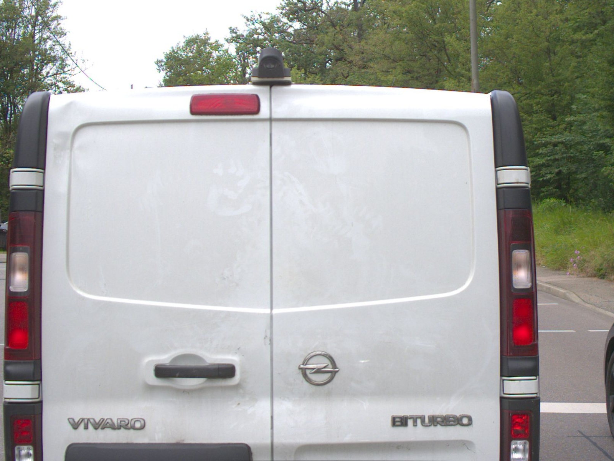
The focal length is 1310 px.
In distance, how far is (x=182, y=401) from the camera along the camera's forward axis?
423cm

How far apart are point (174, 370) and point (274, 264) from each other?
47 cm

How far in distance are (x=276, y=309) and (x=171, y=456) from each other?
58cm

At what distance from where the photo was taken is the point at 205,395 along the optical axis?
167 inches

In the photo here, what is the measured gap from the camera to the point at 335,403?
425cm

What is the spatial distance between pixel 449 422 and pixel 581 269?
22.6 metres

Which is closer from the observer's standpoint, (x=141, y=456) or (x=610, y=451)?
(x=141, y=456)

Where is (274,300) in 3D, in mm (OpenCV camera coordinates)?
(-104, 227, 4261)

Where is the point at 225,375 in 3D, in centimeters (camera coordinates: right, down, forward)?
(-26, 47, 429)

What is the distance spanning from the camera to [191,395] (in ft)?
13.9

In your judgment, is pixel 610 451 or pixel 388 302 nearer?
pixel 388 302

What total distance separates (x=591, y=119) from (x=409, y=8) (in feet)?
92.9

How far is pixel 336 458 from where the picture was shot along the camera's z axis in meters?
4.28

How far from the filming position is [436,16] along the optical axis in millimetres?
64075

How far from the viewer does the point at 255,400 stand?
428 cm

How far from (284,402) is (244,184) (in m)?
0.71

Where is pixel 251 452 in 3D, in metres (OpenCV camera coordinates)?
(-0.18, 0.71, 4.24)

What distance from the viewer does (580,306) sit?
64.3 ft

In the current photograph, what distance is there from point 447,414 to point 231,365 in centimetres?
73

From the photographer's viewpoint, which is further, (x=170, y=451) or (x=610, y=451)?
(x=610, y=451)

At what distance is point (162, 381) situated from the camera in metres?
4.28
